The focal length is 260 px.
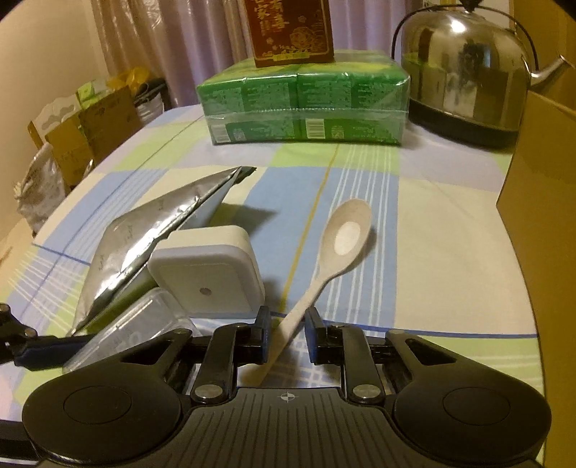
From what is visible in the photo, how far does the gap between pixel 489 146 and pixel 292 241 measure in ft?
1.070

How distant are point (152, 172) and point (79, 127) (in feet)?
2.576

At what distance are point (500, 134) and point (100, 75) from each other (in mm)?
2035

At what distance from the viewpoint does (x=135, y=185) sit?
314 mm

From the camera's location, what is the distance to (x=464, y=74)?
24.5 cm

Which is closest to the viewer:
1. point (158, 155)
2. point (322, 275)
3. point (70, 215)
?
point (322, 275)

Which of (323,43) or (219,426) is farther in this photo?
(323,43)

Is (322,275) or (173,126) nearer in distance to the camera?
(322,275)

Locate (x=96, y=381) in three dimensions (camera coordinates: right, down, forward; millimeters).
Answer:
(-47, 32, 48)

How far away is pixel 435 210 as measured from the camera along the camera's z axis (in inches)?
8.51

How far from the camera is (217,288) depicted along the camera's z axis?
149mm

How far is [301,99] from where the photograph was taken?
279 millimetres

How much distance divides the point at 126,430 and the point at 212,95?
34.9 cm

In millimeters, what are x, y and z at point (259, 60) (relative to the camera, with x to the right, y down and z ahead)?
(-37, -256, 299)

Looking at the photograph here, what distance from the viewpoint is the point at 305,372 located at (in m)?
0.142

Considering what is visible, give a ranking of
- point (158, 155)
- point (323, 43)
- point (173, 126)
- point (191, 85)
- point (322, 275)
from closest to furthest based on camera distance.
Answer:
point (322, 275)
point (323, 43)
point (158, 155)
point (173, 126)
point (191, 85)

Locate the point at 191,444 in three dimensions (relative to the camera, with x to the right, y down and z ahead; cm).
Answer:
(-1.7, 3.6, 3.7)

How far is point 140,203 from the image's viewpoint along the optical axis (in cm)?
28.2

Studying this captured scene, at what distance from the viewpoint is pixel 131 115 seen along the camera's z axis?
0.989 meters

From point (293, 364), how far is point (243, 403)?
10.1 cm

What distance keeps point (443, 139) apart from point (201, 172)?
1.074 feet

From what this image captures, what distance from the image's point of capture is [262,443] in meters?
0.039

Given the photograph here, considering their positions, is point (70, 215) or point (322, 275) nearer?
point (322, 275)
